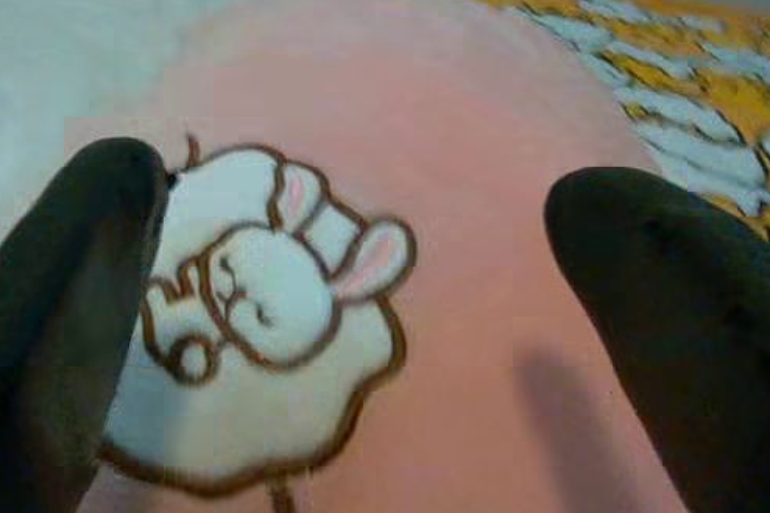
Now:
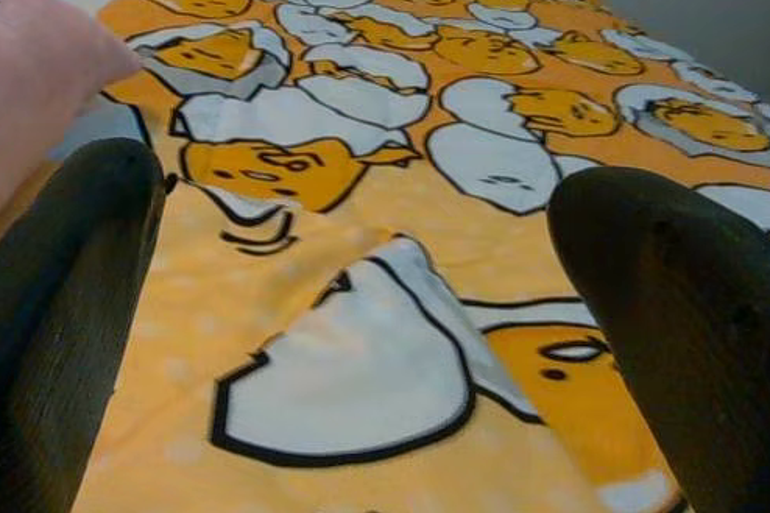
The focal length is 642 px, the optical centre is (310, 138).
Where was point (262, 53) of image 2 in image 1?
hidden
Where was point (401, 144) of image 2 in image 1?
out of view
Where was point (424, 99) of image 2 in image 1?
[751, 152]
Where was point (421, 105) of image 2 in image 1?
[753, 159]
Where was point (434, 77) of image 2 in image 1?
[737, 125]
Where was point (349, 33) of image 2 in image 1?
[622, 73]
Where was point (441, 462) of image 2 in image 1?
out of view
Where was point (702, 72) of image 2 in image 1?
out of view
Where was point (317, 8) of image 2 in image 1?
[573, 43]
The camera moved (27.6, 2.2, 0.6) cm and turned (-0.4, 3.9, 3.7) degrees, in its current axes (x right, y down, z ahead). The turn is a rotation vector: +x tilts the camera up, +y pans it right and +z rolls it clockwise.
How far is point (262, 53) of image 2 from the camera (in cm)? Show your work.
Same point in image 1: hidden, so can't triangulate
Depth by eye ≈ 68.7 cm
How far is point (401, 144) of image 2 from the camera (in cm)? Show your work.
Same point in image 1: out of view, so can't triangulate
Depth by eye ≈ 55.3 cm
